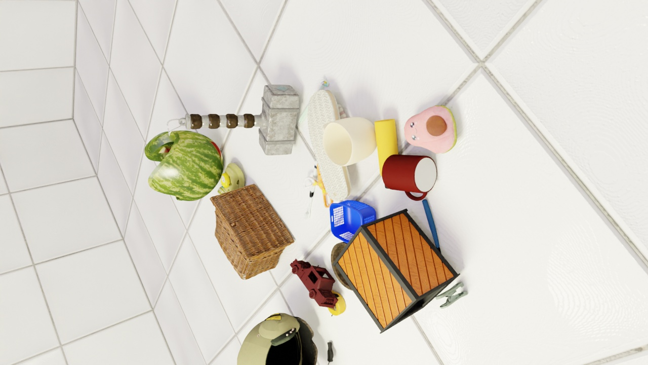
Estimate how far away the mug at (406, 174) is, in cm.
93.4
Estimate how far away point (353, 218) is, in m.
1.075
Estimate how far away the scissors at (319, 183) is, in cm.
120.2
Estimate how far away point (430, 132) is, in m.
0.854
